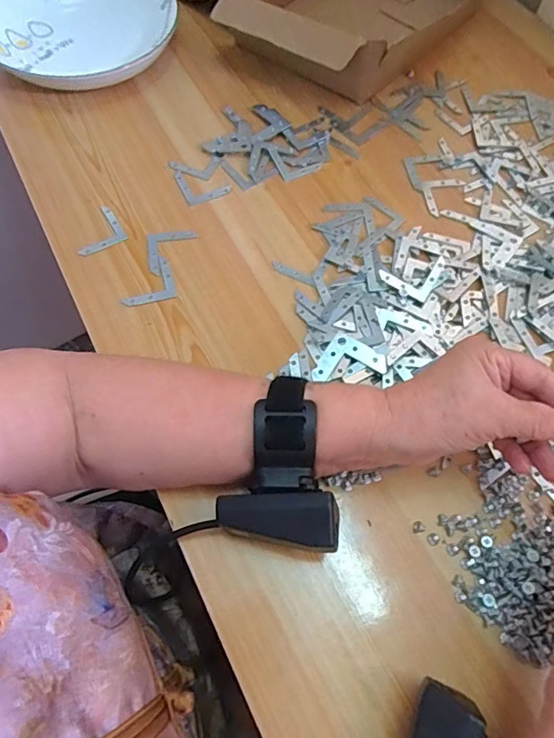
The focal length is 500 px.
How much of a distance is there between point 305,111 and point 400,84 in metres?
0.12

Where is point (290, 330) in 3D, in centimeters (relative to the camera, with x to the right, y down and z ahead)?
(1.1, -3.0, 39.1)

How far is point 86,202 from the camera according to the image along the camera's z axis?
0.44 meters

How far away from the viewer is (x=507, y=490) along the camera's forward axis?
13.25 inches

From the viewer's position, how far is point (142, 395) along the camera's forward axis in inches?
11.45

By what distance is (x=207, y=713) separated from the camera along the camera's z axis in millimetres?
375

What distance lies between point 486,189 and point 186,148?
28.6 centimetres

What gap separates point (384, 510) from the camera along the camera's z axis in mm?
331

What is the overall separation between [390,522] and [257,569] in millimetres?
91

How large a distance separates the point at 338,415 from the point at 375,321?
12.7 cm

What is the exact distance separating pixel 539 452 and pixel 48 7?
66.9 cm

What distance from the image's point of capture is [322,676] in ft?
0.95

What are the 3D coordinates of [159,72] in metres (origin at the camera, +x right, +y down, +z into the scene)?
(-0.122, -0.306, 0.518)

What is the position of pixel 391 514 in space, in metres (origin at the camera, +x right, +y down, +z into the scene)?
(0.075, 0.095, 0.330)

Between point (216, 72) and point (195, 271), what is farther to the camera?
point (216, 72)

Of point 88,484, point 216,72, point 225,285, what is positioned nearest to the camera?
point 88,484

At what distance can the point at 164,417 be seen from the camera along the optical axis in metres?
0.29

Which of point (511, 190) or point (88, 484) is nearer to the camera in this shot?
point (88, 484)

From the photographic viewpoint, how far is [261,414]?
28.6 centimetres

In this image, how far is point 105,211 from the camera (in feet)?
1.43

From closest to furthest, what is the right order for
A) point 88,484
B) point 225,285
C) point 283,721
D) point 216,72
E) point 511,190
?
point 283,721, point 88,484, point 225,285, point 511,190, point 216,72

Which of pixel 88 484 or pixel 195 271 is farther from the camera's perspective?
pixel 195 271

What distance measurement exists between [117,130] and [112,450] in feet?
1.14
